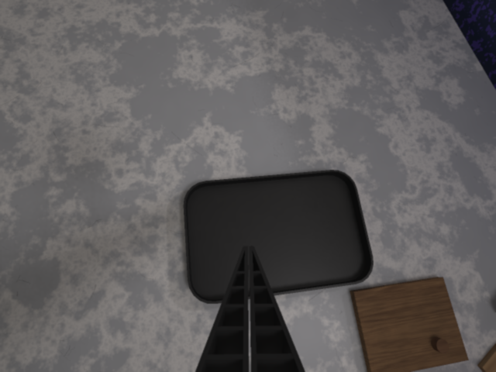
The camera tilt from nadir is 17 deg.
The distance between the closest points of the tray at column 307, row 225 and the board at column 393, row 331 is 1.0 centimeters.
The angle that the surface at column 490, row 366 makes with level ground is 0 deg.
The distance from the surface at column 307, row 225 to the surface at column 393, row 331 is 17.8 centimeters.
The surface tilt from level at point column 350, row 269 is 0 deg.
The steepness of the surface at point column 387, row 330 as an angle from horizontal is 0 deg.
